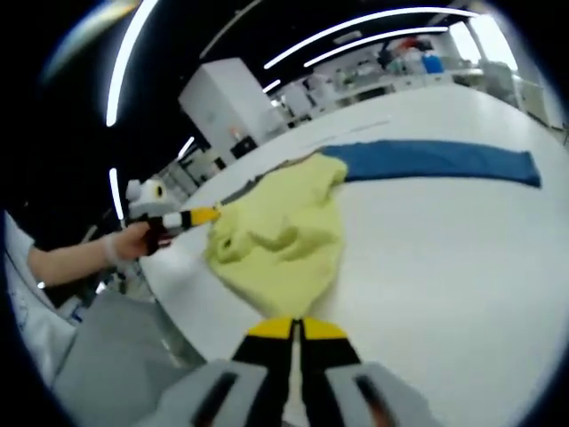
Q: whether pixel (310, 68) is farther from the viewer than the blue sleeve @ (436, 159)
A: yes
Q: What depth would a depth sensor at the camera report for the shirt @ (284, 231), in m? Round it.
A: roughly 0.22 m
Q: Could you estimate how far pixel (425, 292) is from the camera, in m? Round it.
A: roughly 0.10 m
Q: Could you estimate how far pixel (405, 248) is from the camera, in m? Round it.
A: roughly 0.14 m
Q: In terms of depth, which comes first from the camera: pixel (187, 142) or pixel (331, 194)?
A: pixel (331, 194)
Q: How far from the camera would you say pixel (216, 110) is, in m? Round it.
A: roughly 2.45 m
Q: How far does pixel (209, 223) lie from the point of view of this shot, in m? Round it.
A: roughly 0.51 m
Q: Between pixel (216, 110) and the blue sleeve @ (436, 159), how far is it, in m? Round it.
A: roughly 3.27 m
